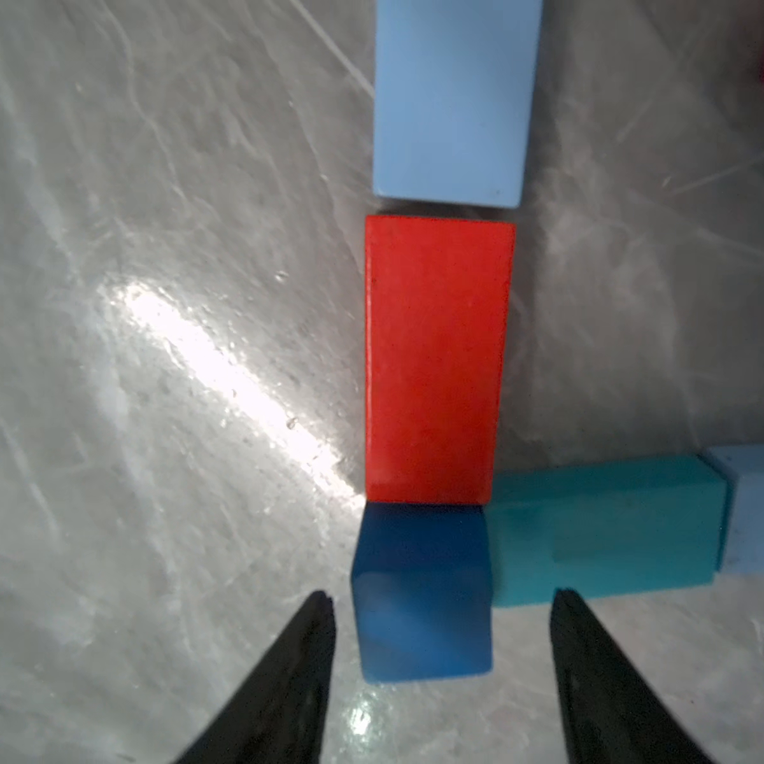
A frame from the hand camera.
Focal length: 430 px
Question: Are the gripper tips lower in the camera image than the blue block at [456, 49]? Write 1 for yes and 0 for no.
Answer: 1.

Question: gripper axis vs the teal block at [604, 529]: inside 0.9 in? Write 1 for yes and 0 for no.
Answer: 0

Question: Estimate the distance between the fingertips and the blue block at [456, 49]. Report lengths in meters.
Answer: Approximately 0.106 m.

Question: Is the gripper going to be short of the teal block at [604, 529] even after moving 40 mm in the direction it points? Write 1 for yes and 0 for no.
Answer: 0

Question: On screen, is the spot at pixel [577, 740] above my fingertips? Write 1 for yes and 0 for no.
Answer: 0.

